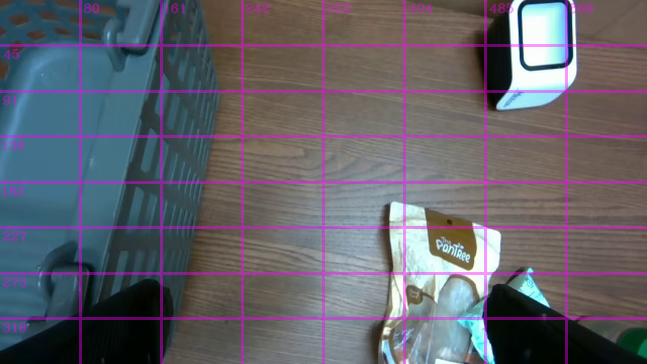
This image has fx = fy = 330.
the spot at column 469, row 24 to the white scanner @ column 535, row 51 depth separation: 8.5 centimeters
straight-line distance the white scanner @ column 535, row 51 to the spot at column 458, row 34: 11.5 centimeters
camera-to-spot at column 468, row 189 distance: 43.3 centimeters
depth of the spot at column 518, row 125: 45.9 centimeters
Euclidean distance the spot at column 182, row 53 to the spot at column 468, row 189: 36.8 centimeters
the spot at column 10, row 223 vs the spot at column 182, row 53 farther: The spot at column 10, row 223
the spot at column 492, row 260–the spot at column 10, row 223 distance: 56.5 centimeters
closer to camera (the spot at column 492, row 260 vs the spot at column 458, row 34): The spot at column 492, row 260
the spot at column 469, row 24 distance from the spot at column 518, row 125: 16.7 centimeters
